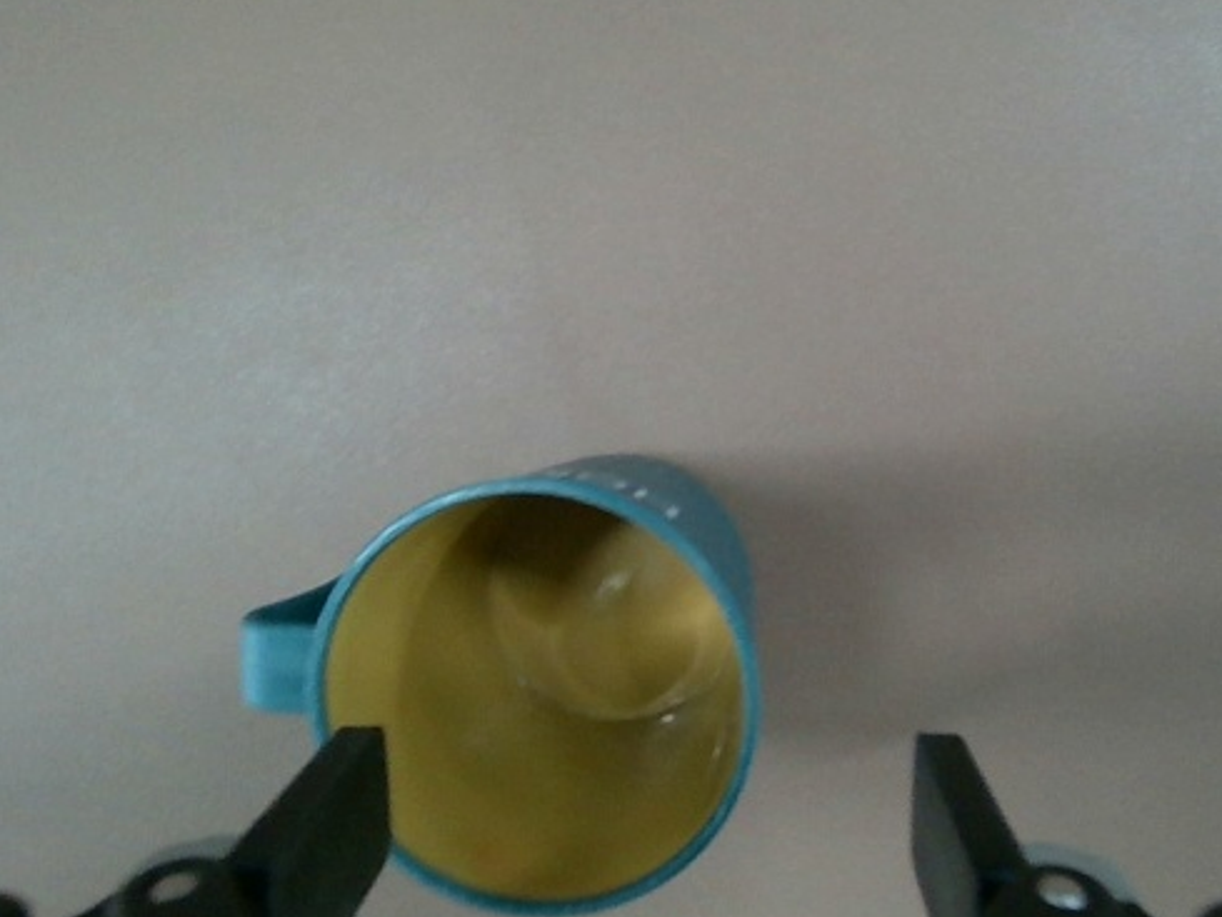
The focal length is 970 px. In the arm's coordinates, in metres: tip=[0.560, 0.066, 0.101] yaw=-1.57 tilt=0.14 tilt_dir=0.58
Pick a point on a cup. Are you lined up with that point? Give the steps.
Cup: at (543, 635)
Spot straight below the gripper: (709, 624)
Gap right in the image ≈ -0.046 m
Gap up in the image ≈ -0.004 m
Image right, in the arm's axes = (cos(yaw), sin(yaw)) = (cos(-1.57), sin(-1.57)) = (0.001, -1.000)
Image up, in the arm's axes = (-sin(yaw), cos(yaw)) = (1.000, 0.001)
Move = gap right * image right + gap up * image up = -0.046 * (0.001, -1.000) + (-0.004) * (1.000, 0.001) = (-0.004, 0.046) m
New position = tip + move = (0.560, 0.066) + (-0.004, 0.046) = (0.556, 0.112) m
Distance to move = sqrt((-0.004)^2 + 0.046^2) = 0.046 m
Lined up (within 0.02 m)? 0.046 >= 0.02, so no
